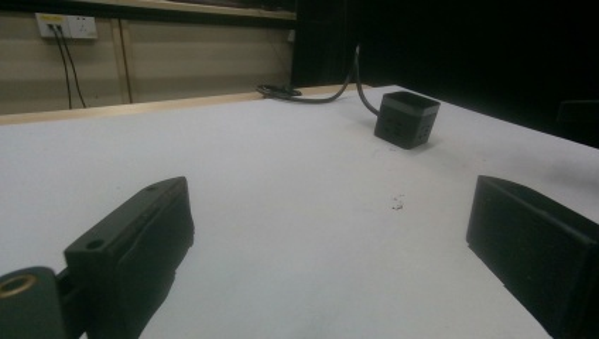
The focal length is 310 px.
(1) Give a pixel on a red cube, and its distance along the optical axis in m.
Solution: not in frame
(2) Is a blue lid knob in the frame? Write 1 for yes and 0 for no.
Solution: 0
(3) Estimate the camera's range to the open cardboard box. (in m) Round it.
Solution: not in this picture
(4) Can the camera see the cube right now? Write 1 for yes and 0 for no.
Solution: 1
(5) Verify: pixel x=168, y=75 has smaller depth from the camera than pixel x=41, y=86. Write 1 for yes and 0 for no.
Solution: 0
